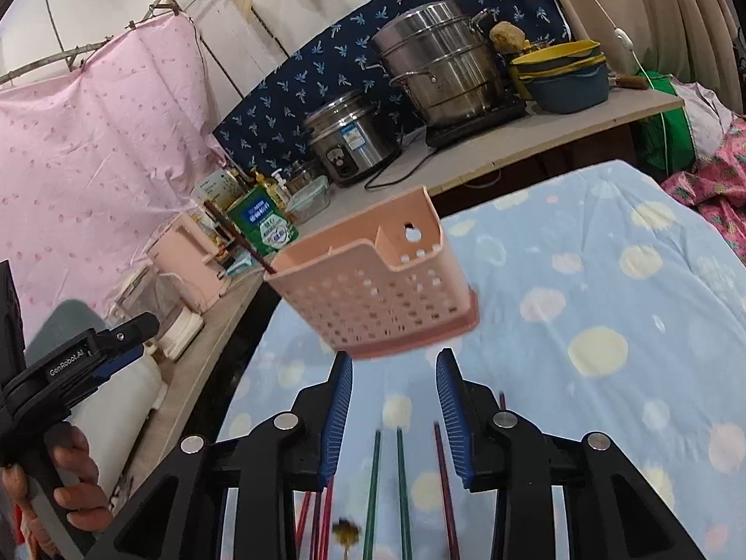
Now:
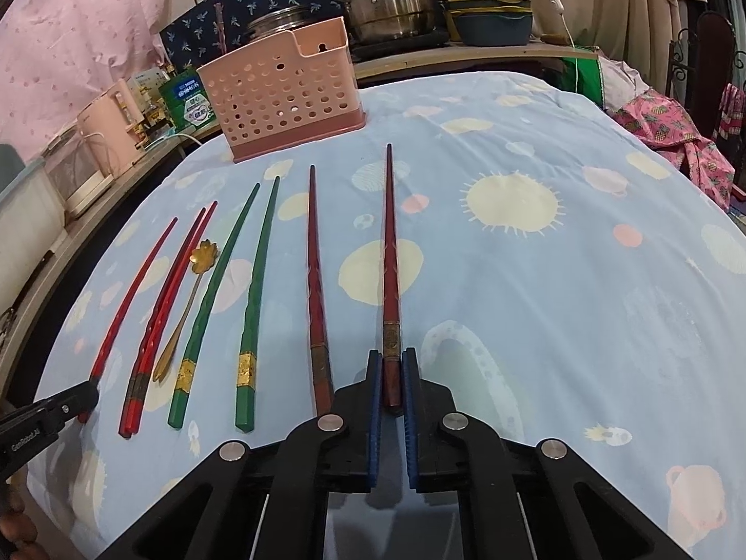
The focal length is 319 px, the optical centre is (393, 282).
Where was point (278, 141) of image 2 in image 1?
[385, 347]
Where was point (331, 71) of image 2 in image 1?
[430, 278]
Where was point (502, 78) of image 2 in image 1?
[610, 192]
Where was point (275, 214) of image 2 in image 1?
[410, 495]
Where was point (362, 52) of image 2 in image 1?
[437, 140]
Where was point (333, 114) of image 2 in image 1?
[443, 319]
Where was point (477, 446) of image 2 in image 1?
on the gripper
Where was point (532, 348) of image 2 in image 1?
out of view
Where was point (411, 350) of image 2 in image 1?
out of view
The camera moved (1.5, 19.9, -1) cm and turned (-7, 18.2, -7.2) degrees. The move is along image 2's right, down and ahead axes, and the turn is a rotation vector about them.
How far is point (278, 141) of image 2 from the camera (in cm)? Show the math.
Match in image 1: (385, 347)
Lens distortion: too large to triangulate
Depth by eye ≈ 35.5 cm
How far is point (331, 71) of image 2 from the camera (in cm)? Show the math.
Match in image 1: (430, 278)
Lens distortion: too large to triangulate
Depth by eye ≈ 29.9 cm
